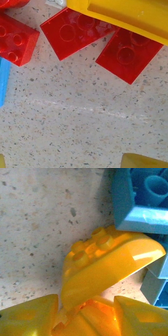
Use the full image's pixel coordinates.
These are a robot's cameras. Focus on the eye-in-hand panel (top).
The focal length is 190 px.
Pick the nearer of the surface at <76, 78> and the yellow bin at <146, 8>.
The yellow bin at <146, 8>
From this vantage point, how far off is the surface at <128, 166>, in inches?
About 3.3 in
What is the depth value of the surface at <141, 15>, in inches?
About 4.6 in
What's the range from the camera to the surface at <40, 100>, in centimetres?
About 19.4 cm
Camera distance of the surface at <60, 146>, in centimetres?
About 20.9 cm
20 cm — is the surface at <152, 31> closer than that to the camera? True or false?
True
